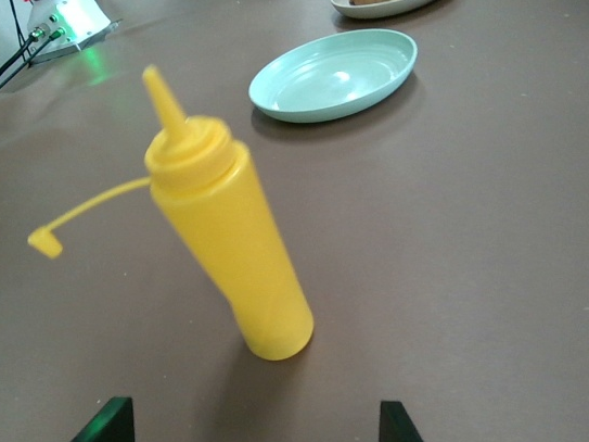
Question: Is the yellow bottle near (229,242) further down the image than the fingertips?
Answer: no

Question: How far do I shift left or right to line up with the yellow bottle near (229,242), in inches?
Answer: left by 0.6 inches

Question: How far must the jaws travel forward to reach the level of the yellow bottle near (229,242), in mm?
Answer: roughly 29 millimeters

